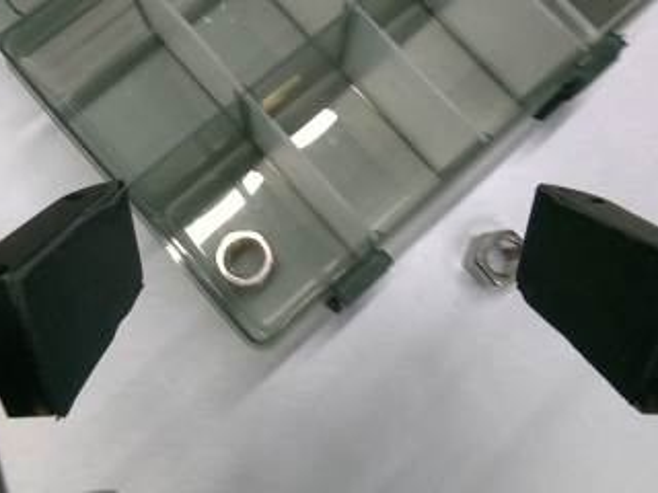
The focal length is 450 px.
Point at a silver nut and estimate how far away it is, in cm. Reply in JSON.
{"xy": [494, 253], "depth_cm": 18.0}
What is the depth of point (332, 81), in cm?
18.6
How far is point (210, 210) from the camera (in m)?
0.178
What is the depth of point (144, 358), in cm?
17.0
